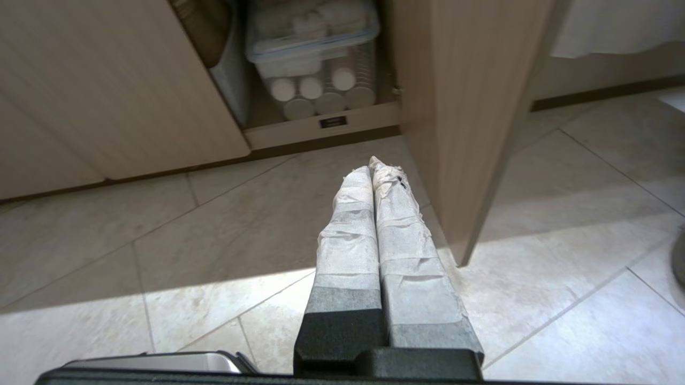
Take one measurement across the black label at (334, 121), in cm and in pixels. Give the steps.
Real size ≈ 6.9 cm
Edges: (320, 124), (346, 119)
Size in pixels = sqrt((346 - 320)^2 + (124 - 119)^2) = 26 px
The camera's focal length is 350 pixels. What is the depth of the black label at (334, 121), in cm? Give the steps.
Depth = focal length * real size / size in pixels = 350 * 6.9 / 26 = 92.9 cm
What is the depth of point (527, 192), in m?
0.806
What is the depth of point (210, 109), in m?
0.788
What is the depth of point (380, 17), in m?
0.813
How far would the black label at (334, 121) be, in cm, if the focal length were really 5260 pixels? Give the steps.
Depth = focal length * real size / size in pixels = 5260 * 6.9 / 26 = 1395.9 cm
